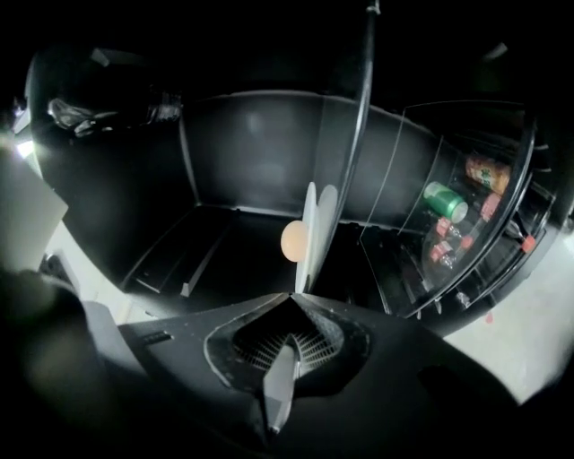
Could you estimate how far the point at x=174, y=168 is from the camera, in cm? 25.5
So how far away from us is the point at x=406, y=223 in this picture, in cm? 33.1
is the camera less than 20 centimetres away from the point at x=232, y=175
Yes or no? No.
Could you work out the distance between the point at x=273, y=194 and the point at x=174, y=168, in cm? 25.6
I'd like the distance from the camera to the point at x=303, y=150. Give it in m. 0.256
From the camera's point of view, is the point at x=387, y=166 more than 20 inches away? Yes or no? No.
